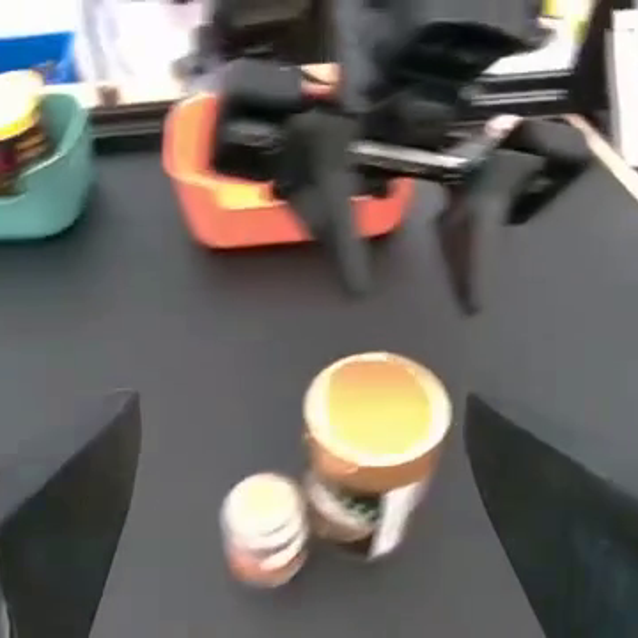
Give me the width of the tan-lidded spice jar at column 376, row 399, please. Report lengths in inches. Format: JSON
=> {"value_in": 2.4}
